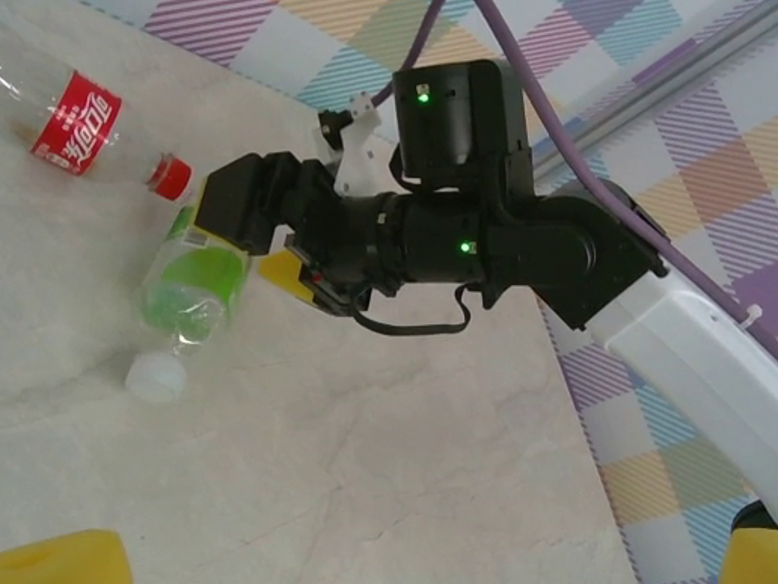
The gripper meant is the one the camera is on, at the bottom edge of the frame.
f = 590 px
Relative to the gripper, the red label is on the left.
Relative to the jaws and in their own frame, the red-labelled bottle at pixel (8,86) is 24 centimeters to the left, 5 centimeters up and 31 centimeters forward.
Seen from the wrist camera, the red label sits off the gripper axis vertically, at 3 centimeters up.
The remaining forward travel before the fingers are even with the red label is 32 centimeters.
